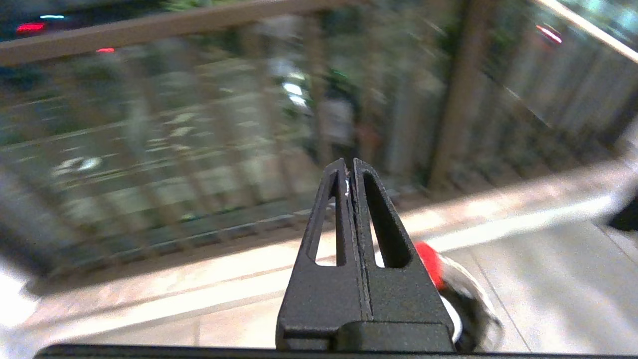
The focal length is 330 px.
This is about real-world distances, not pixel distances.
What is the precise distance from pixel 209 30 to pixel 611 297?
5.525 ft

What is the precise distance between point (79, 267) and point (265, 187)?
2.384ft

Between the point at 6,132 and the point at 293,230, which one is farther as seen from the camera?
the point at 293,230

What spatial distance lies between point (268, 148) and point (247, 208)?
259 millimetres

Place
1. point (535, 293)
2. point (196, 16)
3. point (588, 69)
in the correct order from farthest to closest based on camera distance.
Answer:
1. point (535, 293)
2. point (588, 69)
3. point (196, 16)

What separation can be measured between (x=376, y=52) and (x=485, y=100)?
1.279 feet

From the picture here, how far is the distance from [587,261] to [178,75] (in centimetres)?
169.1

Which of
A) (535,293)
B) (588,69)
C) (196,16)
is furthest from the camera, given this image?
(535,293)

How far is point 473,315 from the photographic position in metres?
0.954

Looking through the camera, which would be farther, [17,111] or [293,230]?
[293,230]

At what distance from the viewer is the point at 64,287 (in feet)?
3.739

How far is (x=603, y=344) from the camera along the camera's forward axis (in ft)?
3.808

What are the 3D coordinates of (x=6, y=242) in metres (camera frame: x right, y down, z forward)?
(-0.957, 0.182, 0.980)

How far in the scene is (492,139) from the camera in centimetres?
106.6

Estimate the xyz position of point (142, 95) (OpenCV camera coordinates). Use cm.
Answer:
(-40.2, -19.8, 73.1)

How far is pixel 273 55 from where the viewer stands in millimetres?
726

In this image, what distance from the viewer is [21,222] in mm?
935

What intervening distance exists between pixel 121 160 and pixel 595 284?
1764 millimetres

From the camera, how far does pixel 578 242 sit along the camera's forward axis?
4.653 feet

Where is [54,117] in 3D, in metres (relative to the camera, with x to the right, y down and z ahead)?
(-0.603, -0.148, 0.727)

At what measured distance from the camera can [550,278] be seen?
1333 mm

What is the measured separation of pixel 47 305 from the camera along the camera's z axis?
114.4 centimetres

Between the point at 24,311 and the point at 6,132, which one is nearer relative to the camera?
the point at 6,132
